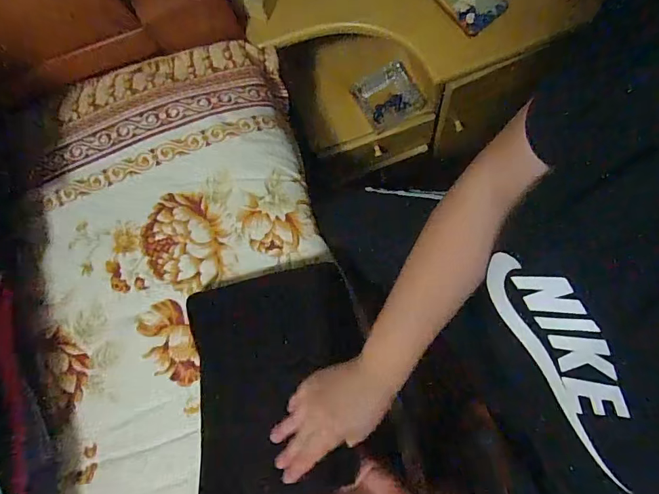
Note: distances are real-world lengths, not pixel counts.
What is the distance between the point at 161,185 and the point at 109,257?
0.119m

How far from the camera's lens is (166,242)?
1.949 feet

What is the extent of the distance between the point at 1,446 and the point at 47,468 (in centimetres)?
6.0

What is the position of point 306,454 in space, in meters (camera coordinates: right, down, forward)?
(-0.021, 0.200, 0.426)

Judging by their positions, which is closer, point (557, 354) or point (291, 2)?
point (557, 354)

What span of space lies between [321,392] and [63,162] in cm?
49.3

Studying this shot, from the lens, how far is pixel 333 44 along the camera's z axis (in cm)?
74.5

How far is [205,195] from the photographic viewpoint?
23.59 inches

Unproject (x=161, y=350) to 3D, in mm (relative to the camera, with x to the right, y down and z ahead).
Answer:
(-216, 132, 579)

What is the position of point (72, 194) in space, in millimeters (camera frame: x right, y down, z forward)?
(-354, -74, 620)

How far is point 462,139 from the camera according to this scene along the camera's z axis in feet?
2.899

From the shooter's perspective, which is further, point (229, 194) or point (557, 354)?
point (229, 194)

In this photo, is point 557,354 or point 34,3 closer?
point 557,354

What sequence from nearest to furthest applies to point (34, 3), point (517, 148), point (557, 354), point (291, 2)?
point (557, 354)
point (517, 148)
point (34, 3)
point (291, 2)

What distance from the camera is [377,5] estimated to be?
68.8 centimetres

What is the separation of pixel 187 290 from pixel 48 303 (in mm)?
192

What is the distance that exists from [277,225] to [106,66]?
365 millimetres

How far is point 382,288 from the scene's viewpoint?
22.58 inches

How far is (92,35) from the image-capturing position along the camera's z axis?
601mm

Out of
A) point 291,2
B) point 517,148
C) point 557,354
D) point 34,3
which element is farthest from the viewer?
point 291,2

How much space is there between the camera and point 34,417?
1.916 feet

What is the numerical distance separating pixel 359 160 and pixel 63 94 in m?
0.525

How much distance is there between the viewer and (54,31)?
58.3 cm
